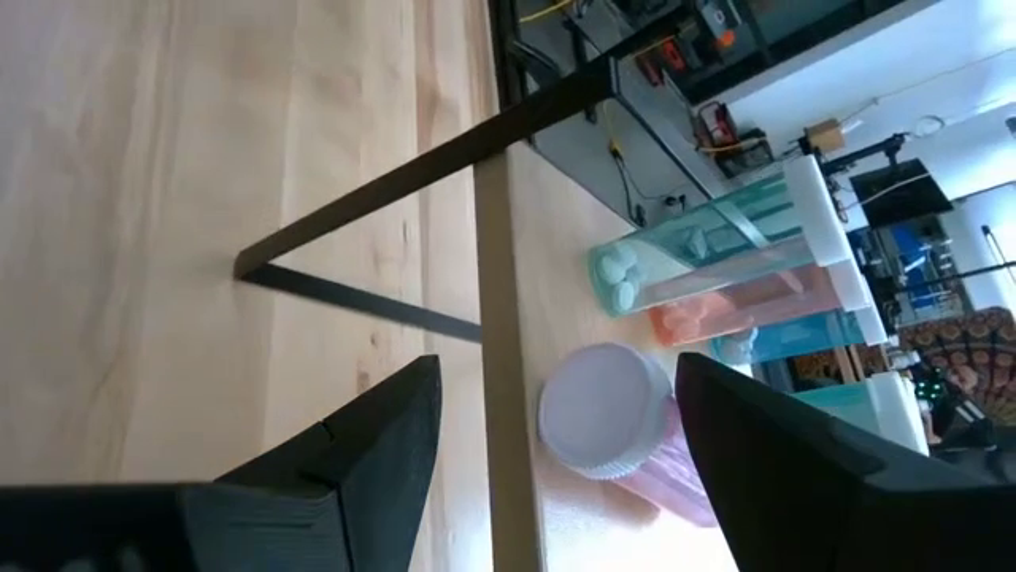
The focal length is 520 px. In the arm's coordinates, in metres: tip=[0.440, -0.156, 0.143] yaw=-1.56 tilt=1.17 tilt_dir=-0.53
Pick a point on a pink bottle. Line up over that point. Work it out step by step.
Pink bottle: pixel (611, 420)
Going straight down, the gripper lands at: (568, 374)
Gap right in the image ≈ 0.003 m
Gap up in the image ≈ -0.010 m
Image right, in the arm's axes = (cos(yaw), sin(yaw)) = (cos(-1.56), sin(-1.56)) = (0.011, -1.000)
Image up, in the arm's axes = (-sin(yaw), cos(yaw)) = (1.000, 0.011)
Move = gap right × image right + gap up × image up = 0.003 × (0.011, -1.000) + (-0.010) × (1.000, 0.011) = (-0.010, -0.003) m
Goal = tip + move = (0.440, -0.156) + (-0.010, -0.003) = (0.430, -0.159) m
Length of the move = √((-0.010)² + (-0.003)²) = 0.010 m
Lined up already (within 0.02 m)? 0.010 < 0.02, so yes
